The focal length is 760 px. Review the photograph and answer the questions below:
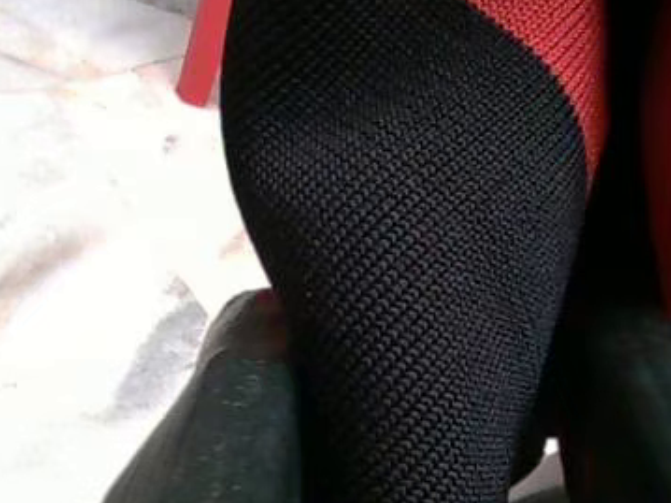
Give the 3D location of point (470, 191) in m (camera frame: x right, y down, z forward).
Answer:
(0.013, -0.005, 0.070)

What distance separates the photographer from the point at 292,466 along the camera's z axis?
0.204 feet

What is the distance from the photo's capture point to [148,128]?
45.19 inches

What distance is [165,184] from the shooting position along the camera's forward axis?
1.093 meters

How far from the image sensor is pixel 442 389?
66mm

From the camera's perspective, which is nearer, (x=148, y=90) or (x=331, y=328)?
(x=331, y=328)

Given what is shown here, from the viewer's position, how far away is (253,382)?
6.9 centimetres

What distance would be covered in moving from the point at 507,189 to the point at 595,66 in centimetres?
1.7

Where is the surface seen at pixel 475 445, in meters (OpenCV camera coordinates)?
(0.013, 0.018, 0.067)

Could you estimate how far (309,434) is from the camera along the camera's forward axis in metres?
0.069

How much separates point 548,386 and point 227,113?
45 millimetres

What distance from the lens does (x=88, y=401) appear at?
873 mm

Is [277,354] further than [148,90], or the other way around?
[148,90]

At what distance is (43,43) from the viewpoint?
119.2 centimetres

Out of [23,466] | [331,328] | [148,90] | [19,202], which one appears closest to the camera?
[331,328]

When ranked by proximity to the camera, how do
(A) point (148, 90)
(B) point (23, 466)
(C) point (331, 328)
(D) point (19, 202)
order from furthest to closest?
(A) point (148, 90)
(D) point (19, 202)
(B) point (23, 466)
(C) point (331, 328)

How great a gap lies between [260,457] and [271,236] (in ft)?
0.070

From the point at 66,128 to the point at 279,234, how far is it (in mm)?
1111

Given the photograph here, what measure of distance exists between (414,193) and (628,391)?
2.7cm

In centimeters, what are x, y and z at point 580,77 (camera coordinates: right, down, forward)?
(2.5, -1.7, 7.5)

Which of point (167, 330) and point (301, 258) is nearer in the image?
point (301, 258)

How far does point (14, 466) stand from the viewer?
80.6 cm

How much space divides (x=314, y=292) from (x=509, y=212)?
0.065 feet
